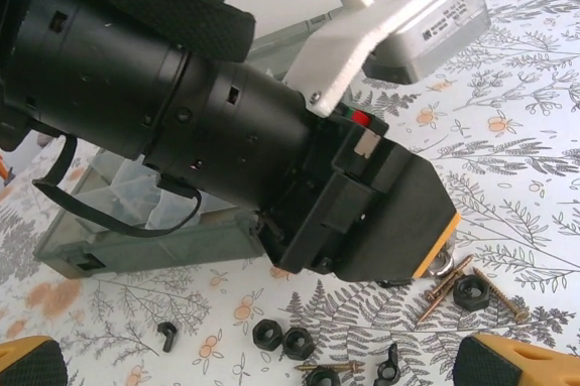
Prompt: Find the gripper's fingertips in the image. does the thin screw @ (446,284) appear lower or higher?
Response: higher

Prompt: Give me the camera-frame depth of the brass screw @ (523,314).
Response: 8.1 inches

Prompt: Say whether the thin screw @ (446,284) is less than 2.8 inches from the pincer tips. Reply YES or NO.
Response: NO

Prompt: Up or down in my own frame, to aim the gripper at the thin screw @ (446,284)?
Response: down

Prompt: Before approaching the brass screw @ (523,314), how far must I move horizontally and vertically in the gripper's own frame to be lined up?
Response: 5.4 inches to the right; 2.7 inches down

